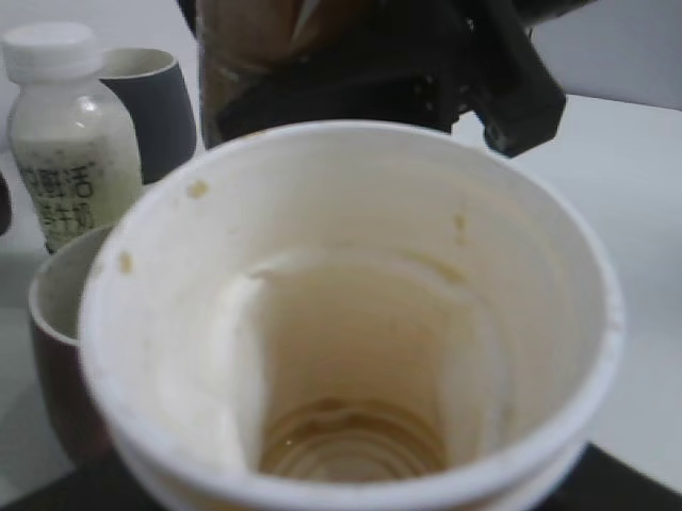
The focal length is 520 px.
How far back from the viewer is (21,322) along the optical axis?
28.2 centimetres

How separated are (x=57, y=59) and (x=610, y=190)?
38.6cm

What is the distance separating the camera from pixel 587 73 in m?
0.579

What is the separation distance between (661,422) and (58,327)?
26.5 cm

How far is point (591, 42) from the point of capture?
56.2 centimetres

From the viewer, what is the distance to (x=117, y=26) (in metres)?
0.623

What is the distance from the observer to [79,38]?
23.8 centimetres

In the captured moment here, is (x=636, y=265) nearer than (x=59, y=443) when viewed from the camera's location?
No

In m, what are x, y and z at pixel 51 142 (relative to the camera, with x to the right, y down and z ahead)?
(-0.132, -0.044, 0.242)

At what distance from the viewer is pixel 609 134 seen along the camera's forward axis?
1.632 ft

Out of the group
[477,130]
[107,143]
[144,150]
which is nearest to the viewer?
[107,143]

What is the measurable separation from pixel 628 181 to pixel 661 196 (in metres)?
0.027

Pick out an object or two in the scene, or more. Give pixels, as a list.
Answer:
- yellow cup (352, 320)

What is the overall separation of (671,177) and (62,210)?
447 millimetres

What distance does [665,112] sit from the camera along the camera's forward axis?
547 millimetres

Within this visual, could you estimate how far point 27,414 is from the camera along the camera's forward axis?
238mm

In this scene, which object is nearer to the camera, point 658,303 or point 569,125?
point 658,303

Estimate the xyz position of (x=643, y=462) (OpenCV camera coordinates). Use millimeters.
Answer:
(131, 98, 230)
